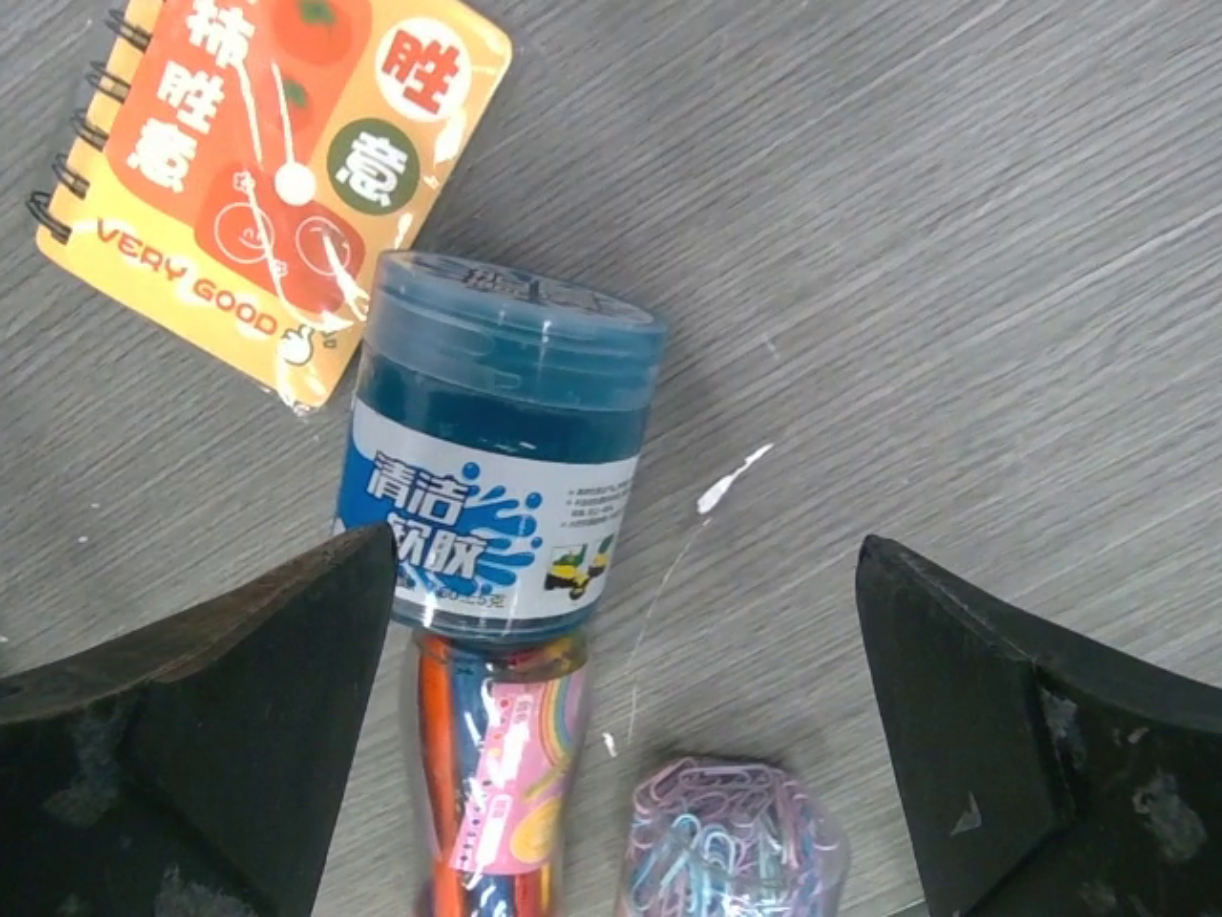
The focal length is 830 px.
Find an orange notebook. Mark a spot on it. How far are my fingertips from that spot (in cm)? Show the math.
Where the fingertips would meet: pixel (619, 555), depth ≈ 14.9 cm
Orange notebook: pixel (272, 172), depth ≈ 19.9 cm
Ahead = object depth - fingertip depth = 19.9 - 14.9 = 5.0 cm
Right of the fingertips ≈ -8.5 cm
Down from the fingertips ≈ -8.7 cm
Straight-line distance = sqrt(ahead^2 + right^2 + down^2) = sqrt(5.0^2 + (-8.5)^2 + (-8.7)^2) = 13.2 cm
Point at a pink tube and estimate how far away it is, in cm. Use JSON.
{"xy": [491, 784], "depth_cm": 20.2}
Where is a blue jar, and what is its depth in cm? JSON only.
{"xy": [499, 449], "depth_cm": 16.0}
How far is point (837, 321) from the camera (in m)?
0.212
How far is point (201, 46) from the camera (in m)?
0.191
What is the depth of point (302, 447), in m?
0.228
